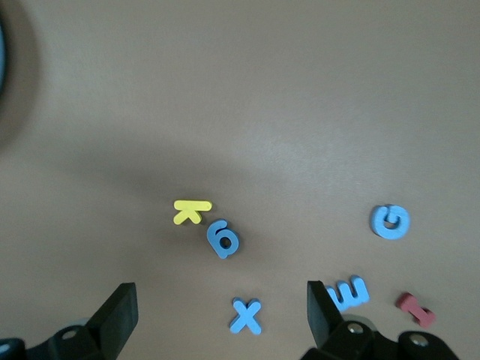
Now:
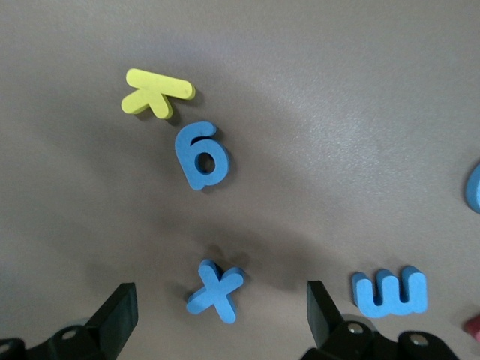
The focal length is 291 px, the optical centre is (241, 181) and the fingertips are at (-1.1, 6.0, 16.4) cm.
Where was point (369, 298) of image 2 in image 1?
[335, 300]
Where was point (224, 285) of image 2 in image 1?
[250, 310]
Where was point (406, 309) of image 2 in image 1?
[358, 301]
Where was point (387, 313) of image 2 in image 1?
[347, 306]
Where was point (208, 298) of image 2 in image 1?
[242, 321]
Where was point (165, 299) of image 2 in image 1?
[215, 328]
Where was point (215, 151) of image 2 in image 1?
[229, 234]
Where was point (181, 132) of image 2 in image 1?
[209, 228]
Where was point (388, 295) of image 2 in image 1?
[345, 295]
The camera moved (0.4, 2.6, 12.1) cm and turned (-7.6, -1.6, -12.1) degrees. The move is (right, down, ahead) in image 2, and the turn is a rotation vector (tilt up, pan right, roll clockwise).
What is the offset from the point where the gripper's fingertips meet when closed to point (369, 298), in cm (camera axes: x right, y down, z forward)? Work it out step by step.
In image 1: (335, 300)
Lens distortion: small
With the camera's turn undone = (335, 300) rotated by (7.6, 1.6, 12.1) degrees = (317, 275)
Shift in x = 317 − 369 = -52 px
Pixels from centre = 317 − 241 = 76 px
Depth = (focal length × move right − pixels from centre × move ahead) / shift = (291 × 0.4 − 76 × 12.1) / (-52) = (116.4 − 919.6) / (-52) = -803.2 / (-52) = 15.4 cm
Right of the camera = (x − centre x) × depth / focal length = (369 − 241) × 15.4 / 291 = 6.8 cm
Down from the camera = (y − centre y) × depth / focal length = (298 − 181) × 15.4 / 291 = 6.2 cm
From the fingertips = (right, down, depth) − fingertips = (6.8, 6.2, 15.4) − (-1.1, 6.0, 16.4) = (7.9, 0.2, -1.0) cm
Between the fingers? no
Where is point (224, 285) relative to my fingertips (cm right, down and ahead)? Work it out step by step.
In image 1: (250, 310)
Lens distortion: small, but the point shifts too little to triangulate reliably
Depth by eye ≈ 15.9 cm
Right of the camera = (x − centre x) × depth / focal length = (224 − 241) × 15.9 / 291 = -0.9 cm
Down from the camera = (y − centre y) × depth / focal length = (285 − 181) × 15.9 / 291 = 5.7 cm
From the fingertips = (right, down, depth) − fingertips = (-0.9, 5.7, 15.9) − (-1.1, 6.0, 16.4) = (0.2, -0.3, -0.5) cm
Between the fingers? yes
